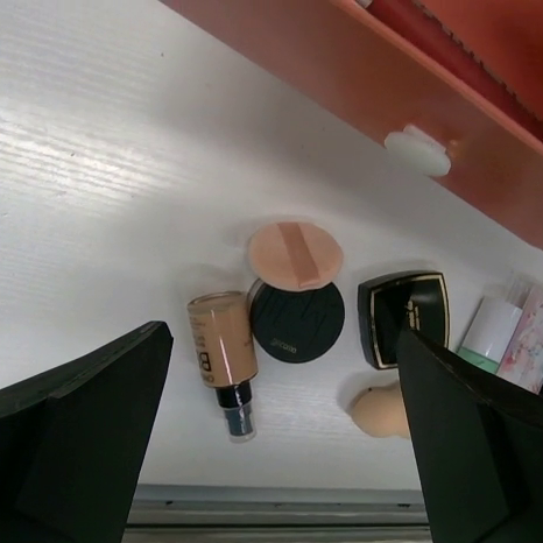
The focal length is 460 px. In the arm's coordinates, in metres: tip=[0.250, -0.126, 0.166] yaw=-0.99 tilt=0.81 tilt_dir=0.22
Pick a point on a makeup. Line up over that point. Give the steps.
Makeup: pixel (220, 325)
Where the gripper would land: (206, 277)
Error right in the picture ~ 0.003 m
Error up in the picture ~ -0.025 m
Picture right, in the arm's axes = (cos(yaw), sin(yaw)) = (cos(-0.99), sin(-0.99)) = (0.549, -0.836)
Picture up, in the arm's axes = (-sin(yaw), cos(yaw)) = (0.836, 0.549)
Move = error right * picture right + error up * picture up = 0.003 * (0.549, -0.836) + (-0.025) * (0.836, 0.549) = (-0.019, -0.016) m
Goal = tip + move = (0.250, -0.126) + (-0.019, -0.016) = (0.231, -0.142) m
Distance to move = sqrt((-0.019)**2 + (-0.016)**2) = 0.025 m
Lined up before the move (within 0.02 m)? 0.025 >= 0.02, so no
